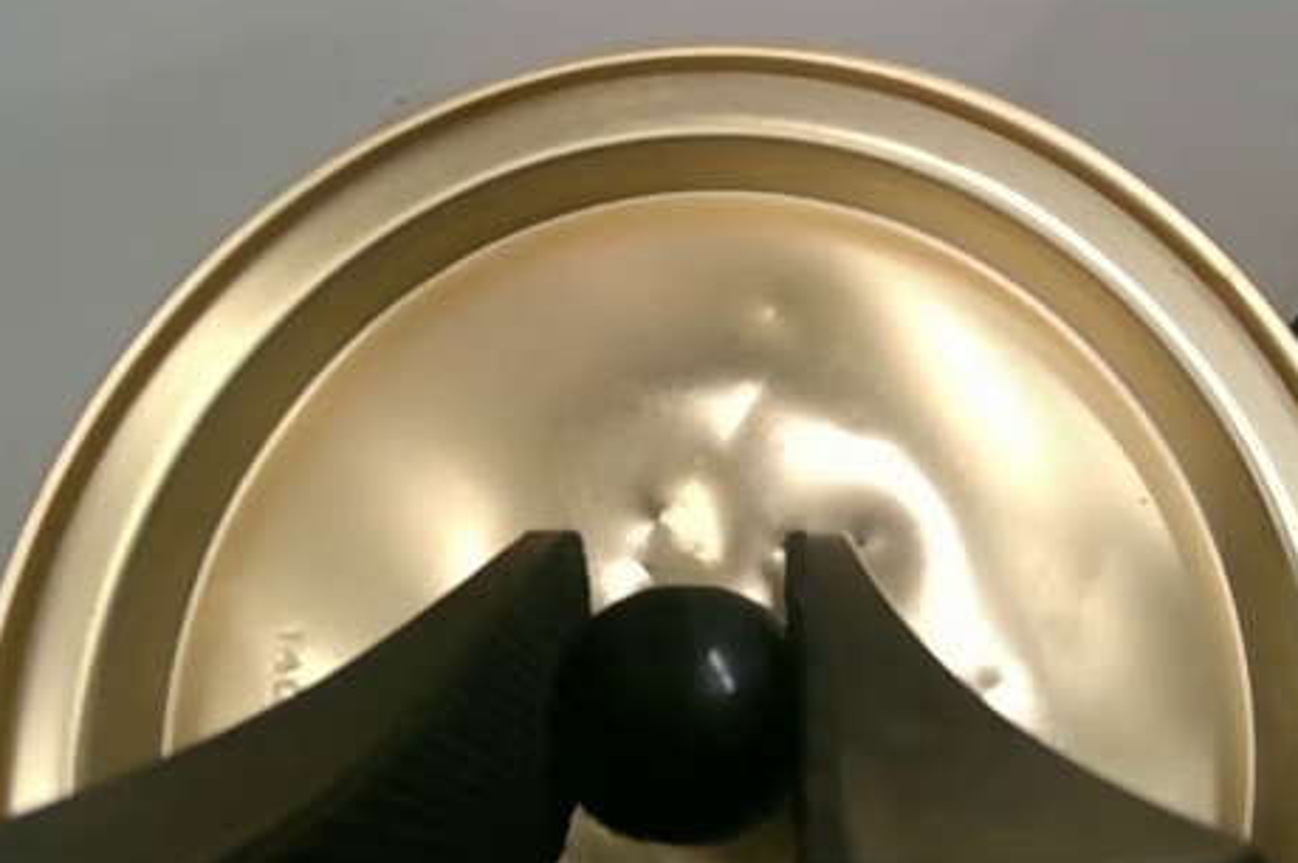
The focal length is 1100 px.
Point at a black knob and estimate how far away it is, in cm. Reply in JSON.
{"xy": [675, 683], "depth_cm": 11.1}
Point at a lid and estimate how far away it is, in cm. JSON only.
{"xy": [692, 305], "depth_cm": 14.5}
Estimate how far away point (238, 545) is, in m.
0.140
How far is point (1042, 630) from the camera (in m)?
0.135
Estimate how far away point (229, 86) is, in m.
0.244
